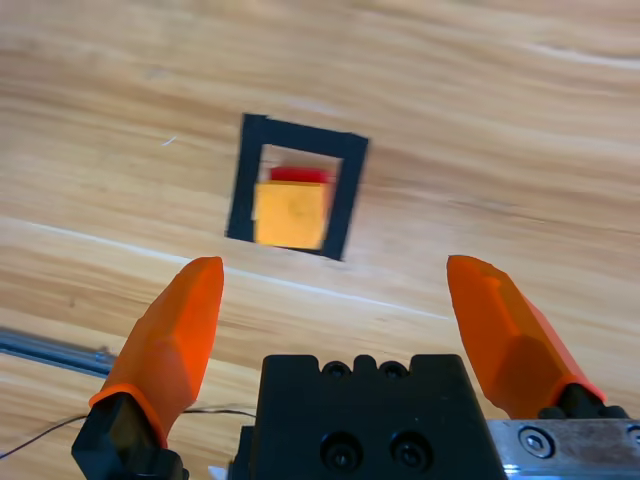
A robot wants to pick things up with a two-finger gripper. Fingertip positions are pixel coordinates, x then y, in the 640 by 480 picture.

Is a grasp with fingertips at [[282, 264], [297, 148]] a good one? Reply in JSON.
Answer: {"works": true}

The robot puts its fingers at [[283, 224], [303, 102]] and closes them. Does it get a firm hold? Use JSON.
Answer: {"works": false, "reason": "finger_hits_object"}

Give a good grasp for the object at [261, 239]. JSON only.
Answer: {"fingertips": [[251, 204], [342, 213]]}

